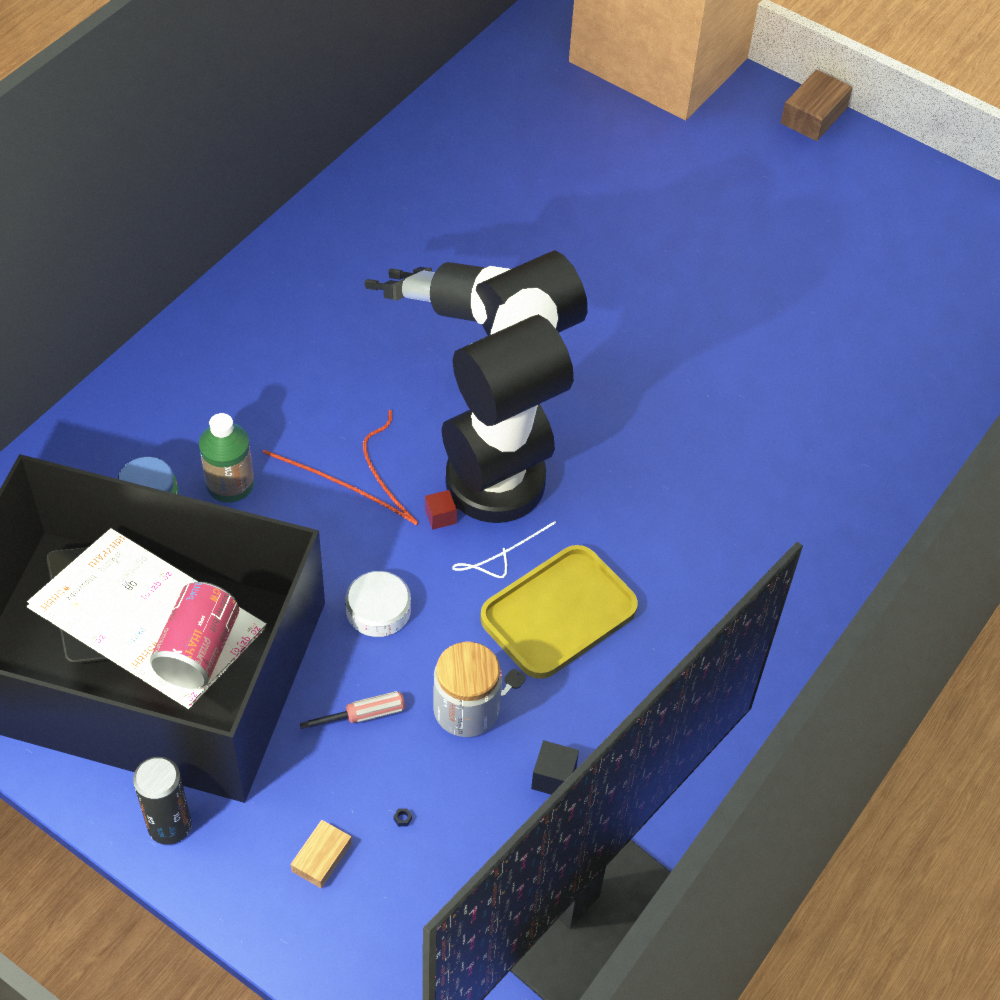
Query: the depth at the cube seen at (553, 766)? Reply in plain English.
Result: The distance from the camera to the cube seen at (553, 766) is 2.12 meters.
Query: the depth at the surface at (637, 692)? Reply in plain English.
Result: The distance from the camera to the surface at (637, 692) is 2.24 meters.
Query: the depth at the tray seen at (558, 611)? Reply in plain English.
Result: The distance from the camera to the tray seen at (558, 611) is 2.30 meters.
